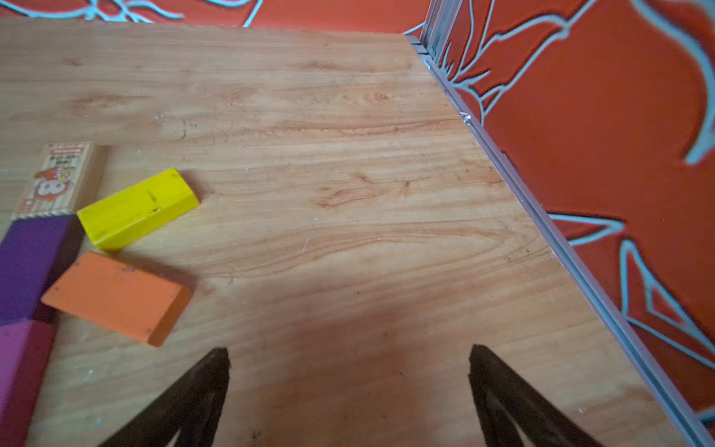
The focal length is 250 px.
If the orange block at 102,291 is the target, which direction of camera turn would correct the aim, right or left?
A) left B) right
A)
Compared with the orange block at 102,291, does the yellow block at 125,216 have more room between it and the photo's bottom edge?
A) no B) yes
B)
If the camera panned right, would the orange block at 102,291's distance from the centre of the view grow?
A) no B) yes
B)
